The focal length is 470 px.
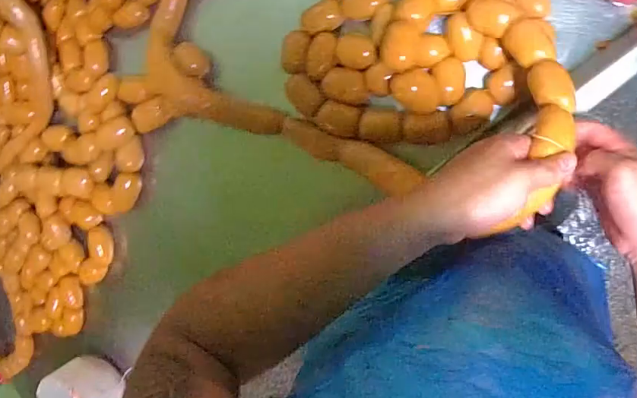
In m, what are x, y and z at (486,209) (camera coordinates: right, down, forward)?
(0.112, 0.007, 0.298)

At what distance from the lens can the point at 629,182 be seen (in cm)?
30.1

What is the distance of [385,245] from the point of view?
325 millimetres

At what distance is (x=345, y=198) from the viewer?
53.5cm

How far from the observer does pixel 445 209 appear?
11.91 inches

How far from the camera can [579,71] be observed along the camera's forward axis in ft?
1.514

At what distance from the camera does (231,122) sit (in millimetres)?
564

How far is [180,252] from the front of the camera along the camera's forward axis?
647 millimetres

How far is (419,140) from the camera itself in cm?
48.1

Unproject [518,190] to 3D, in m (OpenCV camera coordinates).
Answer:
(0.136, -0.006, 0.299)

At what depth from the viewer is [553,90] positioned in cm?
36.0

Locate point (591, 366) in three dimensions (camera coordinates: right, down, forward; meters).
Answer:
(0.174, 0.115, 0.257)
